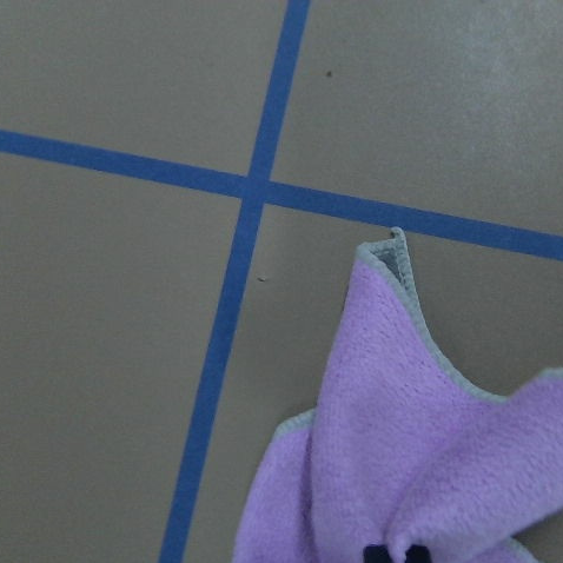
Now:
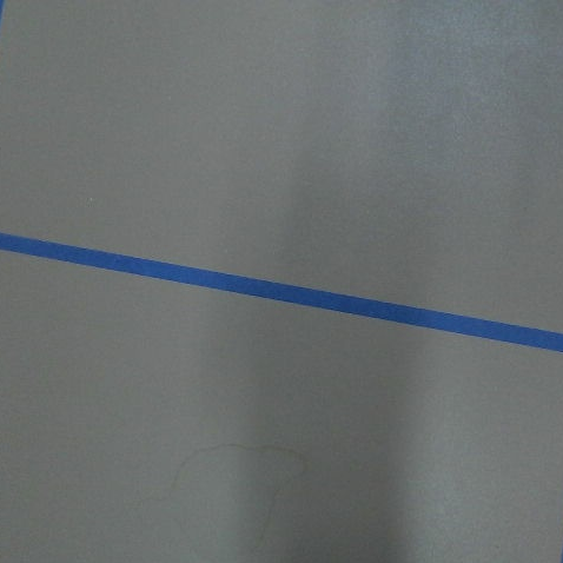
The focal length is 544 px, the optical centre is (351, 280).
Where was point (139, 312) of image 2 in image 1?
[544, 311]
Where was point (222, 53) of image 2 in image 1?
out of view
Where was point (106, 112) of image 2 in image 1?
[492, 30]
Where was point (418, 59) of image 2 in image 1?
out of view
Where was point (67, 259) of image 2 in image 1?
[432, 233]
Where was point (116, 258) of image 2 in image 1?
[507, 233]
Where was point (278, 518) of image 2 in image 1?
out of view
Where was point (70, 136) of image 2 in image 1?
[437, 61]
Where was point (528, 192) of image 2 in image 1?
out of view
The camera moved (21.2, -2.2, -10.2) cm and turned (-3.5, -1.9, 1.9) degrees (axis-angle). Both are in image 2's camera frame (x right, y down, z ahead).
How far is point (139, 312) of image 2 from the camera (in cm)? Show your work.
In image 1: (544, 311)
Lens distortion: small
Corrected for the turn = (544, 311) rotated by (3.5, 1.9, -1.9) degrees = (565, 271)
Parallax in x = 565 − 139 = 426 px
Pixels from centre = 565 − 351 = 214 px
Depth = (focal length × move right − pixels from centre × move ahead) ÷ parallax = (544 × 21.2 − 214 × (-10.2)) ÷ 426 = (11532.8 − (-2182.8)) ÷ 426 = 13715.6 ÷ 426 = 32.2 cm
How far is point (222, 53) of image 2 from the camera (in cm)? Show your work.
In image 1: out of view, so can't triangulate
Depth by eye ≈ 32.1 cm
